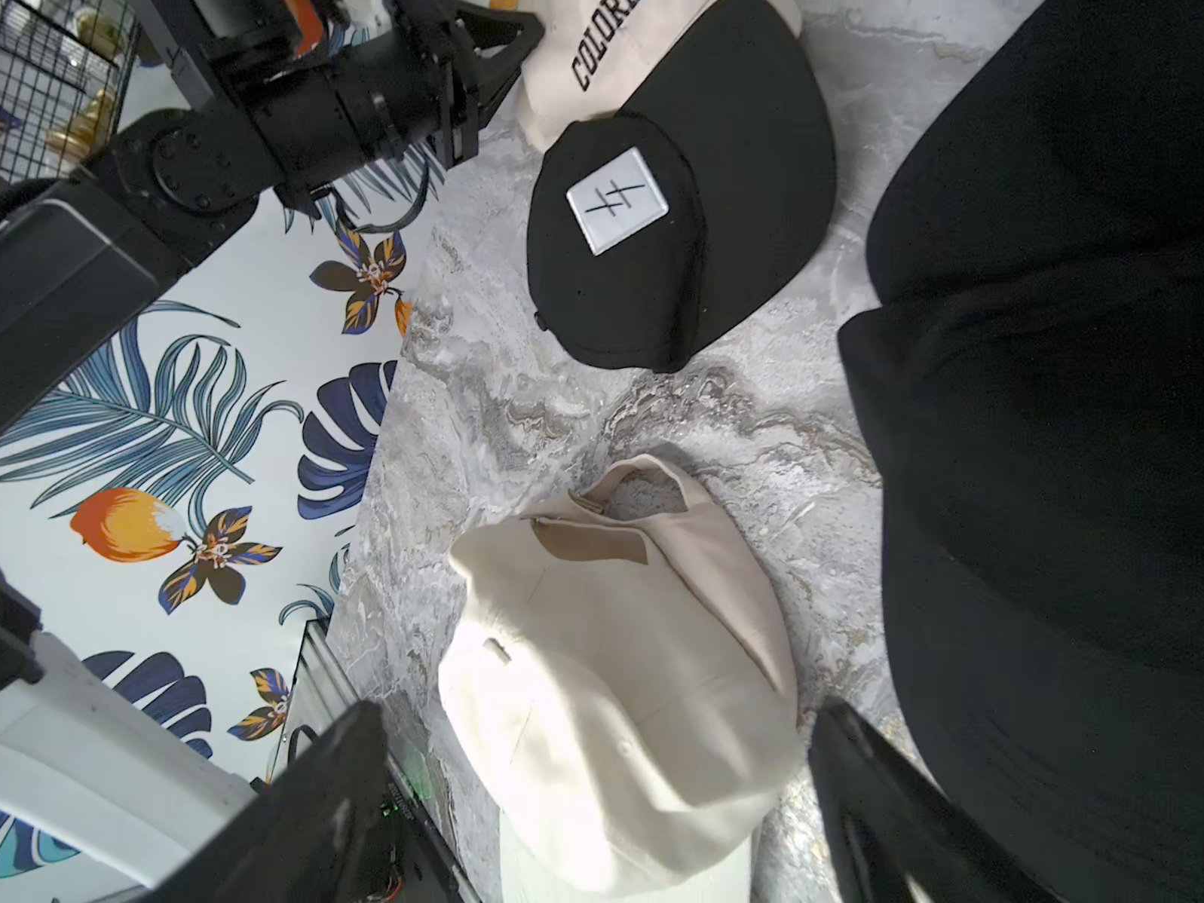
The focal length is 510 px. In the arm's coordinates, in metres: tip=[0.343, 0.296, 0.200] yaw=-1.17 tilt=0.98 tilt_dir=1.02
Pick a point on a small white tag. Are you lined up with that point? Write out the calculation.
Small white tag: at (616, 200)
Going straight down, the gripper lands at: (870, 653)
Error right in the picture ≈ -0.094 m
Error up in the picture ≈ 0.236 m
Picture right, in the arm's axes = (cos(yaw), sin(yaw)) = (cos(-1.17), sin(-1.17)) = (0.390, -0.921)
Picture up, in the arm's axes = (-sin(yaw), cos(yaw)) = (0.921, 0.390)
Move = error right × picture right + error up × picture up = -0.094 × (0.390, -0.921) + 0.236 × (0.921, 0.390) = (0.181, 0.179) m
Target = tip + move = (0.343, 0.296) + (0.181, 0.179) = (0.524, 0.475) m
Length of the move = √(0.181² + 0.179²) = 0.255 m
Lined up (within 0.02 m)? 0.255 ≥ 0.02, so no
